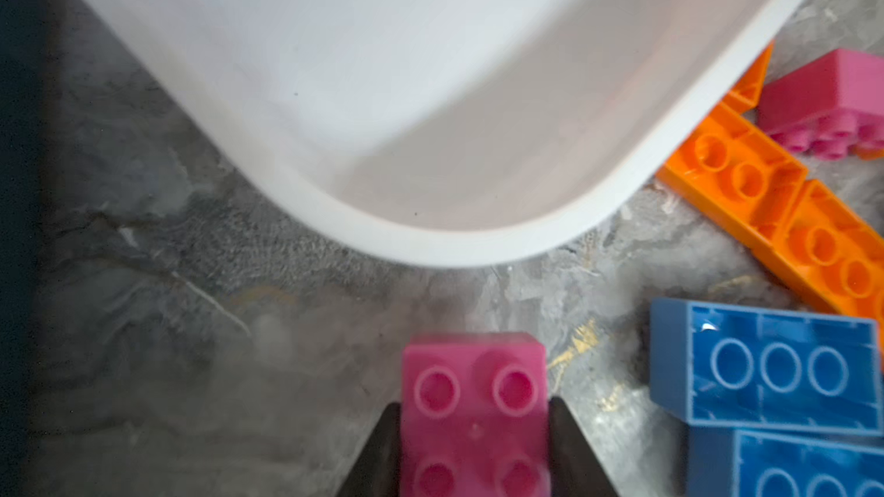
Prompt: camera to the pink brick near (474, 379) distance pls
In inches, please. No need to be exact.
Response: The camera is 3 inches from the pink brick near (474, 379).

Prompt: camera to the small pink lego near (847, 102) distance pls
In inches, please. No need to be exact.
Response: The camera is 5 inches from the small pink lego near (847, 102).

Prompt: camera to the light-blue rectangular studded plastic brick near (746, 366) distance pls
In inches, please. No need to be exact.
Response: The camera is 5 inches from the light-blue rectangular studded plastic brick near (746, 366).

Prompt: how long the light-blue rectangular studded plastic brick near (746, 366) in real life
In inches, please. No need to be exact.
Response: It measures roughly 3 inches.

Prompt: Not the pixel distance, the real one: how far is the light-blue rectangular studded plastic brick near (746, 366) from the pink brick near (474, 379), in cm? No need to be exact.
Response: It's about 9 centimetres.

